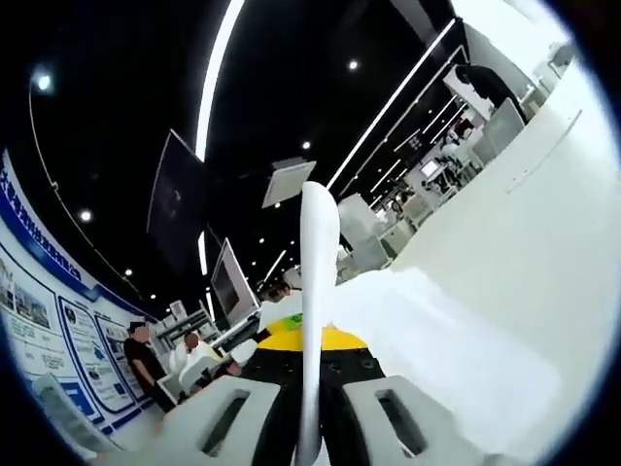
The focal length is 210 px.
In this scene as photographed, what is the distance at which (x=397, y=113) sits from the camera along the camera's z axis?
424.3cm

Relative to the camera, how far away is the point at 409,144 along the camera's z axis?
250.6cm

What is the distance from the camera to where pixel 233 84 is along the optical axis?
1.73 metres

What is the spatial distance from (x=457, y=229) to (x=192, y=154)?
0.80m

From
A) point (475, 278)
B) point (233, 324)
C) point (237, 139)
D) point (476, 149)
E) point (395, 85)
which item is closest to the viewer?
point (475, 278)

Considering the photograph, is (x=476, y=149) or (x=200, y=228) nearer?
(x=200, y=228)

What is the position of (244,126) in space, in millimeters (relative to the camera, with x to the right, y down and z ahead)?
(-889, -1430, 2391)

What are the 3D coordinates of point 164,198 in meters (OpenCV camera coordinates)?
(-0.616, -0.146, 0.698)

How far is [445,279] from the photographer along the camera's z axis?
23.4 centimetres

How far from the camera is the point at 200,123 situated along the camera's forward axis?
1525 mm

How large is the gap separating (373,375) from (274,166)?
127.15 inches

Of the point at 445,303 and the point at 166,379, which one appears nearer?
the point at 445,303

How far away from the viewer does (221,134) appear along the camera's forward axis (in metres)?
2.25

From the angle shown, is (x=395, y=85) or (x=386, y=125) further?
(x=386, y=125)

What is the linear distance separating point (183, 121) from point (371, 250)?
2.66m

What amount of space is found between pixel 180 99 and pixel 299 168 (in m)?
2.22

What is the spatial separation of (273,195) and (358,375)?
360.4 centimetres

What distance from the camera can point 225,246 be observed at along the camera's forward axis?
2.087 feet

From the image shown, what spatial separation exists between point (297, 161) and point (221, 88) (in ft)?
6.11

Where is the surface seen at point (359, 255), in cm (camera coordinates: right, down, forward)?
(60.4, 27.7, 248.7)

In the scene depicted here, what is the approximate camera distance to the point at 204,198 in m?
0.61

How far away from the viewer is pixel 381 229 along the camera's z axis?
268.71 inches

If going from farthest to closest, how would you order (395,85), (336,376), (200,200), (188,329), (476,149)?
(188,329), (395,85), (476,149), (200,200), (336,376)
